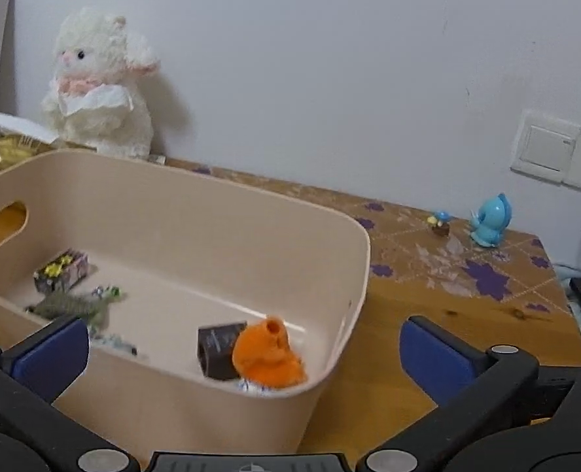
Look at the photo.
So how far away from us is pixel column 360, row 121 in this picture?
Around 24.7 inches.
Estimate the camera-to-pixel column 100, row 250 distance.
Around 17.2 inches.
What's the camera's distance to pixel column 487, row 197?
Around 25.4 inches.
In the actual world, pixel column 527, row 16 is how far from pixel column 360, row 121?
Around 10.5 inches.
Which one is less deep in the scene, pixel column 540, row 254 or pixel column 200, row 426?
Pixel column 200, row 426.
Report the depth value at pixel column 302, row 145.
Around 25.8 inches.
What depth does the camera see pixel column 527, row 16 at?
Around 20.5 inches.
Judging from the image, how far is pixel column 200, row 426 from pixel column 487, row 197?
Around 21.4 inches.
